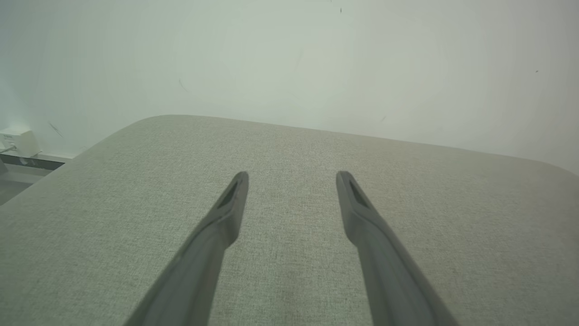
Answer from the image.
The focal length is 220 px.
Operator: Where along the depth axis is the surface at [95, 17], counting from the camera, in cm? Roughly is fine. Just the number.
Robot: 53
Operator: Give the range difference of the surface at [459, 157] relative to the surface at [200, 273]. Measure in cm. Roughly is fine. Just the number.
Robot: 36
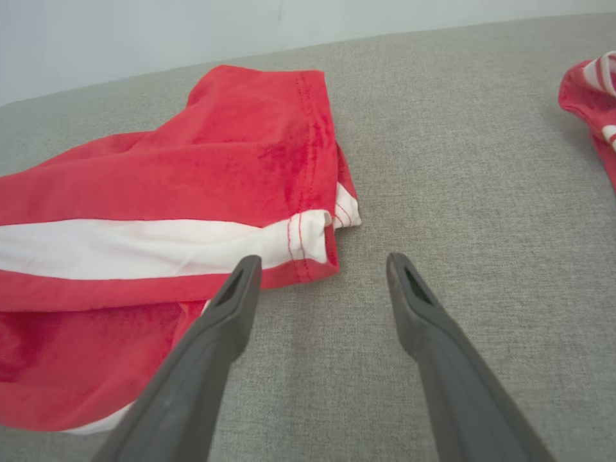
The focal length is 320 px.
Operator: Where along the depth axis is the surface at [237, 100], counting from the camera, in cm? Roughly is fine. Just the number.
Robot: 20
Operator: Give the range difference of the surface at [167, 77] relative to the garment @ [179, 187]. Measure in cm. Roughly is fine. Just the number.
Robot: 21
